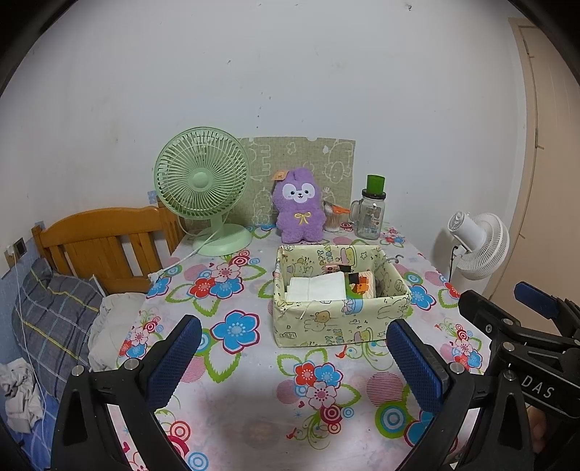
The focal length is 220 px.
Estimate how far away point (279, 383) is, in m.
0.27
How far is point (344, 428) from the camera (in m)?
0.21
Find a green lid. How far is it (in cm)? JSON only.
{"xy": [375, 184], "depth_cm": 56.6}
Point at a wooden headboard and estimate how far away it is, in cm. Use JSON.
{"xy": [102, 239], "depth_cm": 62.8}
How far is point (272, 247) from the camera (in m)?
0.59
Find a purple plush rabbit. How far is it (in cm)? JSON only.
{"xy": [298, 210], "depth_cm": 59.0}
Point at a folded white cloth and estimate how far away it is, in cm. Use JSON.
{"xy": [316, 286], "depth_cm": 32.9}
